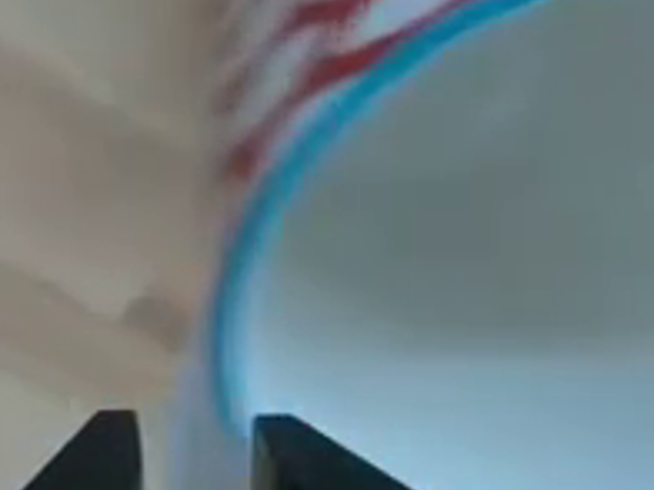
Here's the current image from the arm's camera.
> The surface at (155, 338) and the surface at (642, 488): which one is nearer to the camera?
The surface at (642, 488)
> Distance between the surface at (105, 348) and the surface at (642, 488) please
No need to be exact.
13cm
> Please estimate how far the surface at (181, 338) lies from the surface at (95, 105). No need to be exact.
6cm
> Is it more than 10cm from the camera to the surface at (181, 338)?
Yes
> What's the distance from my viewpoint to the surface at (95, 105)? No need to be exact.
21cm
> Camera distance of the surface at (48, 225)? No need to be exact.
22cm
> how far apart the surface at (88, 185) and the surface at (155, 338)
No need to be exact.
4cm
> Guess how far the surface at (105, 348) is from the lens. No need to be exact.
24cm
